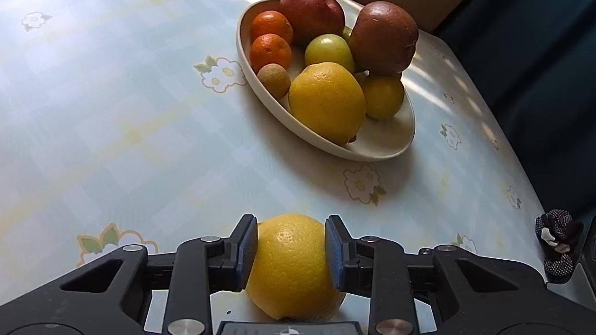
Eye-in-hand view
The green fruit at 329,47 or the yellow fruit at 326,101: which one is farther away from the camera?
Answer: The green fruit.
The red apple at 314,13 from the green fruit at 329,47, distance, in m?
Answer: ~0.040 meters.
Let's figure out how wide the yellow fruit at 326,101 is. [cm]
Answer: ~6.0 centimeters.
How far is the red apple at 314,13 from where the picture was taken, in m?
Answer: ~0.312 meters.
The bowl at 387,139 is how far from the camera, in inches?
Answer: ~13.1 inches.
